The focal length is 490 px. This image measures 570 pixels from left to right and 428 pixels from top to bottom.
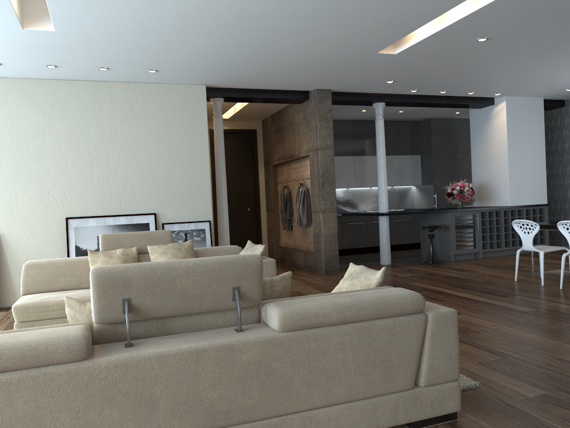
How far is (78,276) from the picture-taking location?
17.1 ft

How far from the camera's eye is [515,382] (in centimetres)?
308

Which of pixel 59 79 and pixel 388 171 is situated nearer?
pixel 59 79

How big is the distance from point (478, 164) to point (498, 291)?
15.2 feet

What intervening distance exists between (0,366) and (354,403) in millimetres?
1540

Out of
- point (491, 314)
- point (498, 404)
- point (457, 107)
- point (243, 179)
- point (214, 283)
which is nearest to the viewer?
point (214, 283)

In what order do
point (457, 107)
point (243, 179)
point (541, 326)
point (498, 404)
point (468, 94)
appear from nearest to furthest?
1. point (498, 404)
2. point (541, 326)
3. point (468, 94)
4. point (457, 107)
5. point (243, 179)

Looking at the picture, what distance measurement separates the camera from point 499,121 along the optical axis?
30.9ft

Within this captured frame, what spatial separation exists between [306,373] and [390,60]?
17.0 feet

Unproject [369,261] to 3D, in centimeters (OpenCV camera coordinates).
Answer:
(161, 91, 945)

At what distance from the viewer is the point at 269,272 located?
17.5 ft

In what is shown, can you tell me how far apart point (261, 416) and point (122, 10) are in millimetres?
3799

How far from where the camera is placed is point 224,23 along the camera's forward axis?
4.89m

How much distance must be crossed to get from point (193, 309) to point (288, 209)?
7280 mm

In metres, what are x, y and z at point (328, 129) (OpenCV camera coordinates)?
(0.71, -1.37, 7.99)

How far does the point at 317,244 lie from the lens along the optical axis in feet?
26.9

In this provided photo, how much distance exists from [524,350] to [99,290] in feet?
10.2

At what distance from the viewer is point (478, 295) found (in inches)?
228

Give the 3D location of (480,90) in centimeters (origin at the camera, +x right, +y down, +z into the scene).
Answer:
(342, -216, 864)

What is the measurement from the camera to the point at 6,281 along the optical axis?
6.44m

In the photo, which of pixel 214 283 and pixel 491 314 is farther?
pixel 491 314

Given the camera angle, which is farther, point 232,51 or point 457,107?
point 457,107

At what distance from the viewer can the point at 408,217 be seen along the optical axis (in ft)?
36.6
